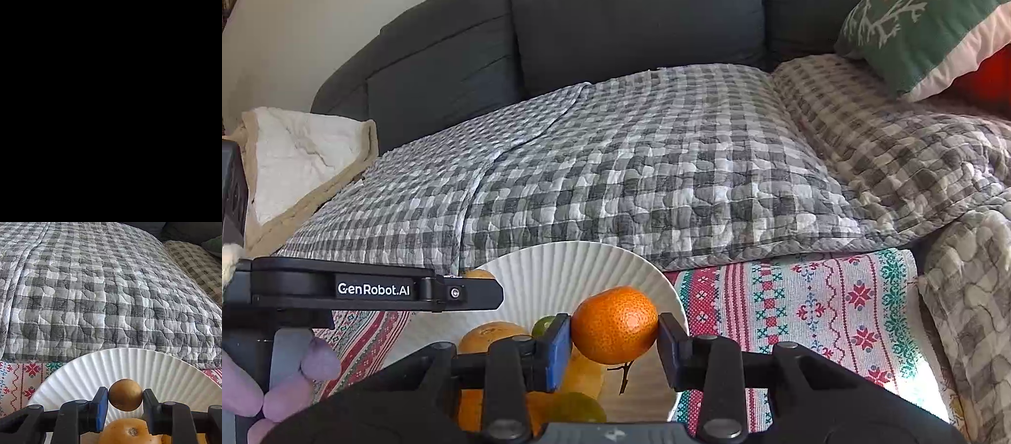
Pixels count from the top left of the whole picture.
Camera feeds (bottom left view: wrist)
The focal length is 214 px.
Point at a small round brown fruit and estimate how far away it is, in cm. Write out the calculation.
Location: (126, 395)
Edges: (125, 378), (125, 411)
Apparent size = 411 - 378 = 33 px
Real size ≈ 2.4 cm
Depth = focal length · real size / apparent size = 214 · 2.4 / 33 = 15.6 cm
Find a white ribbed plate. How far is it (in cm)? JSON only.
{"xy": [131, 365], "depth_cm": 21.3}
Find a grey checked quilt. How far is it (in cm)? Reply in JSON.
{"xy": [74, 285], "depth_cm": 25.2}
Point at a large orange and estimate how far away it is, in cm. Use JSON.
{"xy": [130, 436], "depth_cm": 15.0}
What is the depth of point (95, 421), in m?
0.10
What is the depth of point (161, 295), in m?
0.29
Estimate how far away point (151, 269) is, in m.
0.35
